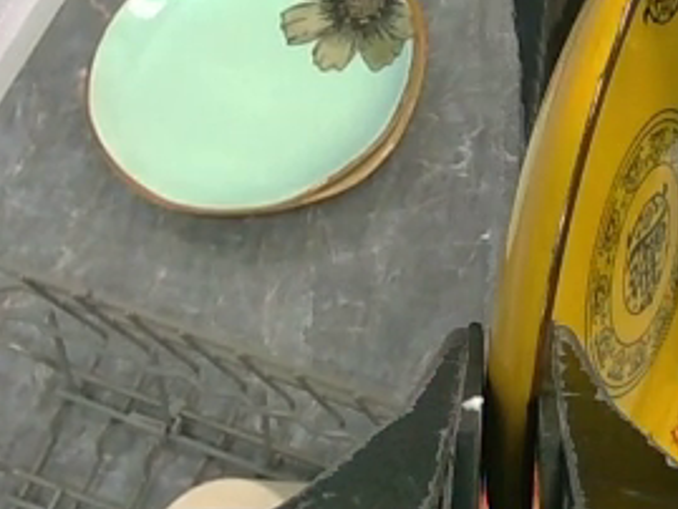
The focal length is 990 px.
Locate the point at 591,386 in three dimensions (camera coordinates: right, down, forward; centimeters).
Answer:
(3.0, 1.6, 11.5)

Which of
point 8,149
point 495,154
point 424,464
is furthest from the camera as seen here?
point 8,149

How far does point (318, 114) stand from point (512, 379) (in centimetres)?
47.7

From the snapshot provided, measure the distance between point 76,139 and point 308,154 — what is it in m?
0.161

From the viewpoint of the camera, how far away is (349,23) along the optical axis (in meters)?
0.605

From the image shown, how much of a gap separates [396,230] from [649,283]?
375mm

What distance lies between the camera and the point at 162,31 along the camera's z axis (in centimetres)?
63.0

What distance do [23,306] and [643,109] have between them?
496 millimetres

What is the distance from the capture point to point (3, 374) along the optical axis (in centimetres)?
59.1

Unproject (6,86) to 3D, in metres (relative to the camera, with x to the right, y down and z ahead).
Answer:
(-0.209, -0.108, 0.675)

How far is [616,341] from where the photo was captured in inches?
7.37

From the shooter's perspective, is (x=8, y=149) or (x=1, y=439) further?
(x=8, y=149)

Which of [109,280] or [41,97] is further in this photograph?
[41,97]

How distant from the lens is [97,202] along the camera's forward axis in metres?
0.623

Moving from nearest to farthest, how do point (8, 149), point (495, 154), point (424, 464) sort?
point (424, 464), point (495, 154), point (8, 149)

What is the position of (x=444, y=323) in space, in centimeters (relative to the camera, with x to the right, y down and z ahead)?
(5.8, 3.8, 53.9)

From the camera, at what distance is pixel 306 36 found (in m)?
0.612

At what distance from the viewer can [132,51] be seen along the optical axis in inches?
24.52

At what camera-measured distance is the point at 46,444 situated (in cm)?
56.4

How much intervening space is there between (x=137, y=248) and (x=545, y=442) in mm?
525

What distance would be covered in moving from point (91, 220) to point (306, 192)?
0.472 feet

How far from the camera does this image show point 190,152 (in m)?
0.592
